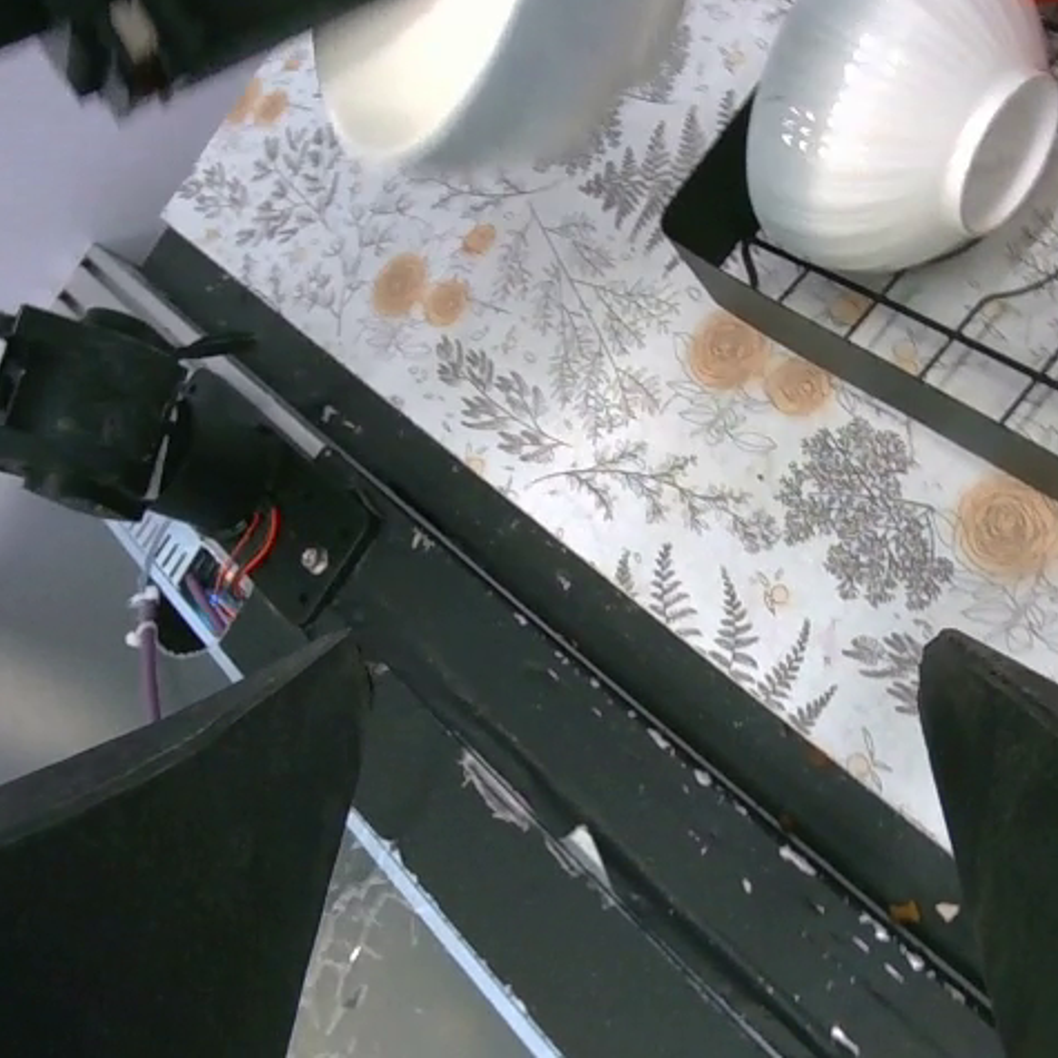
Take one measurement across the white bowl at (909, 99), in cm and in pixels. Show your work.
Real size ≈ 10.7 cm
Edges: (749, 130), (1056, 130)
Apparent size = 1056 - 749 = 307 px
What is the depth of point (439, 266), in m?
0.529
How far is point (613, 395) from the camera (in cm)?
44.9
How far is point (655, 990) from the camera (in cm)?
35.8
